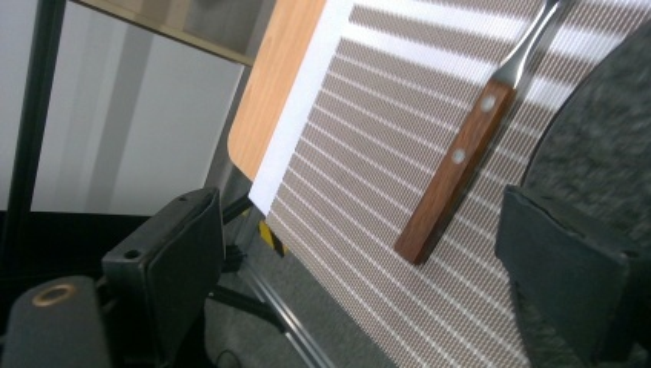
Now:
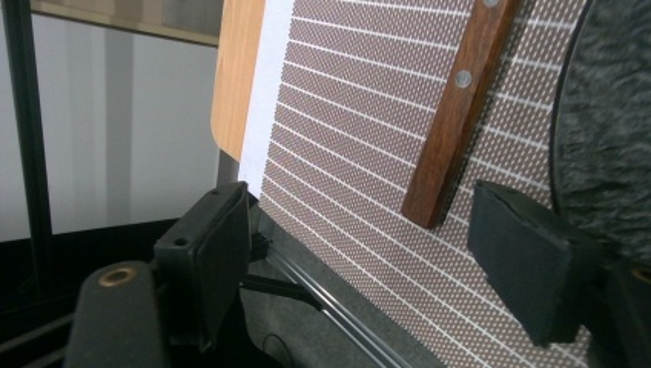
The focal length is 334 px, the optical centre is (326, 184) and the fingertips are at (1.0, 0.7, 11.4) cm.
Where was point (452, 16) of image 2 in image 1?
[456, 107]
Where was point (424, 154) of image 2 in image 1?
[420, 205]
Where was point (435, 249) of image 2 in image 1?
[417, 284]
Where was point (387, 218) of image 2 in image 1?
[380, 251]
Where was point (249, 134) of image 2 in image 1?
[268, 158]
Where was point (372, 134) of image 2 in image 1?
[379, 181]
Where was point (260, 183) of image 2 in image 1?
[270, 202]
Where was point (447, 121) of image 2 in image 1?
[441, 185]
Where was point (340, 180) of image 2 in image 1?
[345, 212]
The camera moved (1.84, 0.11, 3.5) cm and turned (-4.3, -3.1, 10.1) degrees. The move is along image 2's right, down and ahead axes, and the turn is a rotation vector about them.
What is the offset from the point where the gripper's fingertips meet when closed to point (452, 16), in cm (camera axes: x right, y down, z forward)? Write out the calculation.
Match in image 1: (456, 107)
Lens distortion: small
Without the rotation = (456, 107) rotated by (4.3, 3.1, -10.1) degrees = (462, 54)
Shift in y = 54 - 16 = 38 px
Pixels from centre = 54 - 184 = -130 px
Depth = (focal length * move down - pixels from centre * move ahead) / shift = (334 * 0.11 - (-130) * 3.5) / 38 = (36.74 - (-455)) / 38 = 491.74 / 38 = 12.9 cm
Right of the camera = (x - centre x) * depth / focal length = (452 - 326) * 12.9 / 334 = 4.9 cm
Down from the camera = (y - centre y) * depth / focal length = (16 - 184) * 12.9 / 334 = -6.5 cm
From the fingertips = (right, down, depth) - fingertips = (4.9, -6.5, 12.9) - (1.0, 0.7, 11.4) = (3.9, -7.2, 1.5) cm
Between the fingers? no
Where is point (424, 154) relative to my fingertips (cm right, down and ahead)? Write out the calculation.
Match in image 1: (420, 205)
Lens distortion: small
Without the rotation = (420, 205) rotated by (4.3, 3.1, -10.1) degrees = (440, 161)
Shift in x = 440 - 424 = 16 px
Pixels from centre = 440 - 326 = 114 px
Depth = (focal length * move right - pixels from centre * move ahead) / shift = (334 * 1.84 - 114 * 3.5) / 16 = (614.56 - 399) / 16 = 215.56 / 16 = 13.5 cm
Right of the camera = (x - centre x) * depth / focal length = (424 - 326) * 13.5 / 334 = 4.0 cm
Down from the camera = (y - centre y) * depth / focal length = (154 - 184) * 13.5 / 334 = -1.2 cm
From the fingertips = (right, down, depth) - fingertips = (4.0, -1.2, 13.5) - (1.0, 0.7, 11.4) = (3.0, -1.9, 2.1) cm
Between the fingers? no
